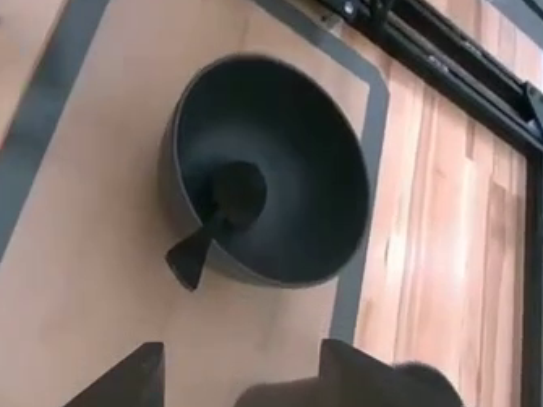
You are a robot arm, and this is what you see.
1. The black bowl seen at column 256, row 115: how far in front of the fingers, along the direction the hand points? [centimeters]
29.0 centimeters
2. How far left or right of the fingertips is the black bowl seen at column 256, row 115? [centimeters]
3.1 centimeters to the right
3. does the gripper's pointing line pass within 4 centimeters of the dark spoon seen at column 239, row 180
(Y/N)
Y
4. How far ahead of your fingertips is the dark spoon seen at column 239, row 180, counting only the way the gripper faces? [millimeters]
279 millimeters
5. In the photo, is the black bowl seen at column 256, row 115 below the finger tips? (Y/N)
N
